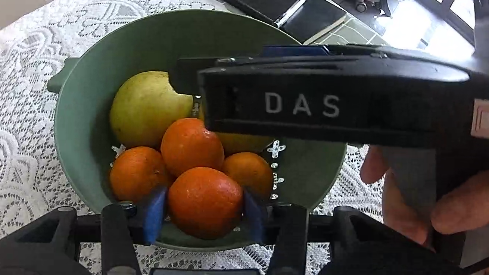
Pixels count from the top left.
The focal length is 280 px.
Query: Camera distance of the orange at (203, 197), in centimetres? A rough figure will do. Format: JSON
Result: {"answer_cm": 12}
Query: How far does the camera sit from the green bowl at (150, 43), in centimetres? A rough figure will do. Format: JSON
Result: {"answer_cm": 23}
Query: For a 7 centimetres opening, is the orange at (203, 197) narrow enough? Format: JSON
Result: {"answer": true}
